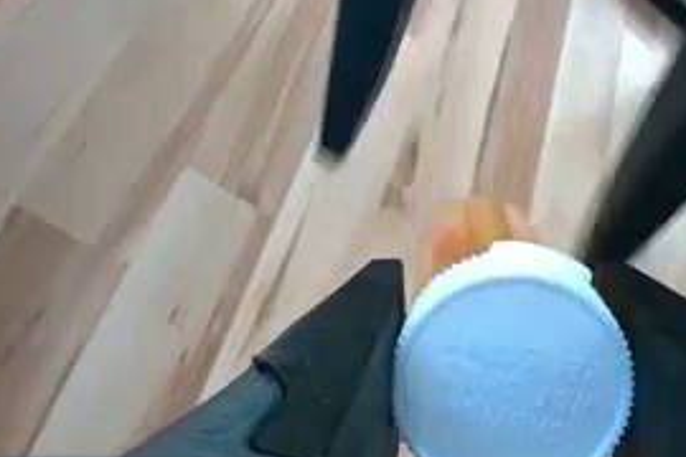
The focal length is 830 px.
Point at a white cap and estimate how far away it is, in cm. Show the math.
Location: (514, 377)
Edges: (401, 435), (615, 323)
Span in the image = sqrt((615 - 401)^2 + (435 - 323)^2) = 242 px
Physical span: about 2.5 cm
Distance from the camera = focal length * physical span / span in the image = 830 * 2.5 / 242 = 8.6 cm
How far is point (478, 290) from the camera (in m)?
0.086
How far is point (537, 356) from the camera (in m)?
0.086
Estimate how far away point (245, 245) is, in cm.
33.2
